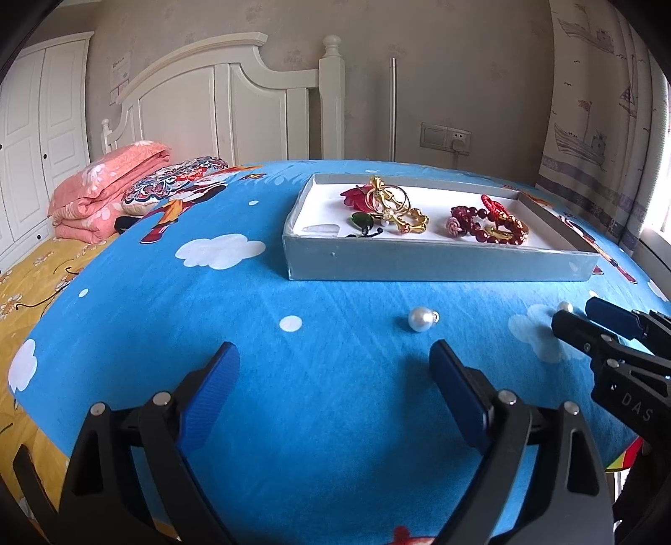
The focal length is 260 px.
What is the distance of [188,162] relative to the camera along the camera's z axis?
0.720 meters

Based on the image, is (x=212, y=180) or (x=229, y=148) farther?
(x=229, y=148)

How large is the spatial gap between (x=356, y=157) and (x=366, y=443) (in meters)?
0.916

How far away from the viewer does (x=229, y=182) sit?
39.9 cm

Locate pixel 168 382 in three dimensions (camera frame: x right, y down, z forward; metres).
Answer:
(-0.085, 0.054, 0.104)

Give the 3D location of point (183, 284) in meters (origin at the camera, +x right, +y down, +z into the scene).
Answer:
(-0.115, 0.006, 0.172)

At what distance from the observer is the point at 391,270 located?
0.167 m

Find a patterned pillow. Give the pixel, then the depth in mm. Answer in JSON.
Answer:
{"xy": [176, 180], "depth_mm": 579}

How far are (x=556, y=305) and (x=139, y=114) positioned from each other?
1650 millimetres

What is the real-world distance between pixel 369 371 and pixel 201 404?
76 millimetres

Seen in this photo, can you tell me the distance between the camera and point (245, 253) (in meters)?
0.207

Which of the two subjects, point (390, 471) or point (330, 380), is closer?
point (390, 471)

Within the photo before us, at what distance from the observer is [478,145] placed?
0.714m

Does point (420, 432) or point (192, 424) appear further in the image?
point (420, 432)

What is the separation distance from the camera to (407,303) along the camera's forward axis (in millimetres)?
155

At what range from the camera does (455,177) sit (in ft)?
1.515

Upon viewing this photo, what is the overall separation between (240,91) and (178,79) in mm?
380

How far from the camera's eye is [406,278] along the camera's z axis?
17.1 centimetres

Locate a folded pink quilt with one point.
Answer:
(105, 193)

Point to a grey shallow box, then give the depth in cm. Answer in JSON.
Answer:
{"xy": [440, 262], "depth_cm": 16.1}

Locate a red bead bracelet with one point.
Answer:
(487, 224)

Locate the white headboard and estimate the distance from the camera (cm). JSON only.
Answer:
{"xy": [218, 92], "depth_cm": 76.5}
